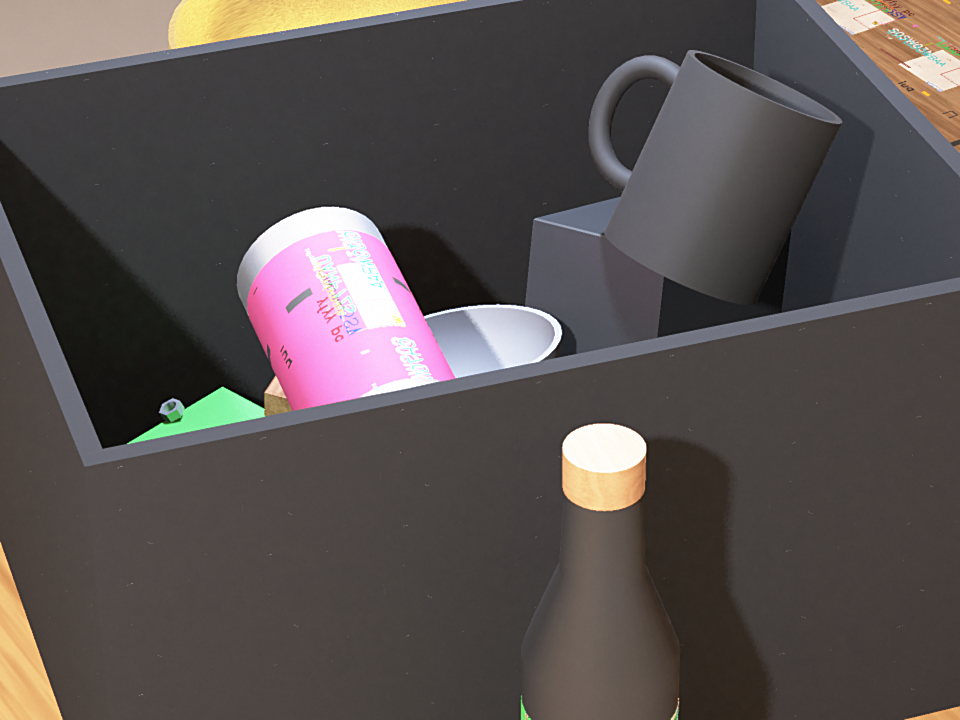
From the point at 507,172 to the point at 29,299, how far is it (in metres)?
0.33

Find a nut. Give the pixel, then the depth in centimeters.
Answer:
[171, 410], 141.3 centimeters

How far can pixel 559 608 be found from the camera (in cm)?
112.5

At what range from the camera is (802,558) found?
1.25 m

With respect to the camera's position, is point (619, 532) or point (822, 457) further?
point (822, 457)

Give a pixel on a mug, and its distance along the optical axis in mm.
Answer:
(712,171), 1270 mm

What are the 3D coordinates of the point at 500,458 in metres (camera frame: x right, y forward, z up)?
(0.008, 1.172, -0.038)

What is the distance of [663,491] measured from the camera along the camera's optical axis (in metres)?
1.21

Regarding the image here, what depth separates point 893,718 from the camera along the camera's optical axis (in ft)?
4.34

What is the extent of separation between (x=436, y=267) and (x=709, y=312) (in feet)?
0.51

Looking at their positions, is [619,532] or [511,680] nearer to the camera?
[619,532]

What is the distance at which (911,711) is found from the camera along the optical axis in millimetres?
1323

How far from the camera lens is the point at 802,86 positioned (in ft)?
4.66

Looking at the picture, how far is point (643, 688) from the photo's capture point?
3.703 ft

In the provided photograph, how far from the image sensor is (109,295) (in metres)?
1.42

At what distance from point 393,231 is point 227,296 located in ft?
0.28

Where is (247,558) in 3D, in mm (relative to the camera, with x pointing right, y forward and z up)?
(-88, 1158, -75)

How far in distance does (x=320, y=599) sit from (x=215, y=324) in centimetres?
29.9

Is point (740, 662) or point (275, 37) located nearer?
point (740, 662)
